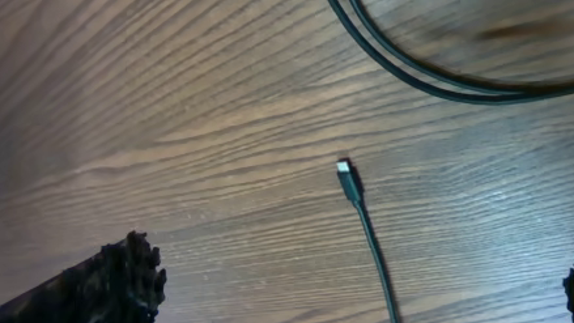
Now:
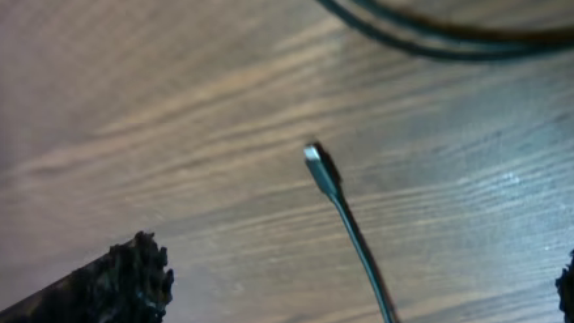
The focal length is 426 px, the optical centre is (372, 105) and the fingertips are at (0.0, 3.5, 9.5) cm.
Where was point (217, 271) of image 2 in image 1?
[245, 267]
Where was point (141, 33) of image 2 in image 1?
[214, 61]
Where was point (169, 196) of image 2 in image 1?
[214, 198]
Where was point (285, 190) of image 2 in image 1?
[316, 197]
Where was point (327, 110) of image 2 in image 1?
[358, 133]
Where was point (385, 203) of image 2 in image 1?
[398, 211]
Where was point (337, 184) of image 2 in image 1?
[360, 193]
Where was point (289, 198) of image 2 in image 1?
[318, 204]
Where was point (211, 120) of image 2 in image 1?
[261, 136]
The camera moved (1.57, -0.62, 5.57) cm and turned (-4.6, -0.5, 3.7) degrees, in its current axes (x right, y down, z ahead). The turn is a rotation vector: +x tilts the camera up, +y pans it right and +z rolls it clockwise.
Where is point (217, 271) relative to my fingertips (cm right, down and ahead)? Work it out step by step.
In image 1: (245, 267)
Lens distortion: small
Without the rotation = (245, 267) rotated by (4.6, 0.5, -3.7) degrees = (262, 236)
Parallax in x = 262 - 217 = 45 px
Pixels from centre = 262 - 372 = -110 px
Depth = (focal length * move right - pixels from centre * move ahead) / parallax = (426 * 1.57 - (-110) * 5.57) / 45 = (668.82 - (-612.7)) / 45 = 1281.52 / 45 = 28.5 cm
Right of the camera = (x - centre x) * depth / focal length = (217 - 372) * 28.5 / 426 = -10.4 cm
Down from the camera = (y - centre y) * depth / focal length = (271 - 105) * 28.5 / 426 = 11.1 cm
From the fingertips = (right, down, depth) - fingertips = (-10.4, 11.1, 28.5) - (0.0, 3.5, 9.5) = (-10.4, 7.6, 19.0) cm
Is that point where the fingertips would close? no
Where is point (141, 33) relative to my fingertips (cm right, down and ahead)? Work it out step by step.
In image 1: (214, 61)
Lens distortion: small
Without the rotation = (214, 61) rotated by (4.6, 0.5, -3.7) degrees = (213, 37)
Parallax in x = 213 - 141 = 72 px
Pixels from centre = 213 - 372 = -159 px
Depth = (focal length * move right - pixels from centre * move ahead) / parallax = (426 * 1.57 - (-159) * 5.57) / 72 = (668.82 - (-885.63)) / 72 = 1554.45 / 72 = 21.6 cm
Right of the camera = (x - centre x) * depth / focal length = (141 - 372) * 21.6 / 426 = -11.7 cm
Down from the camera = (y - centre y) * depth / focal length = (33 - 105) * 21.6 / 426 = -3.7 cm
From the fingertips = (right, down, depth) - fingertips = (-11.7, -3.7, 21.6) - (0.0, 3.5, 9.5) = (-11.7, -7.2, 12.1) cm
Is that point where the fingertips would close? no
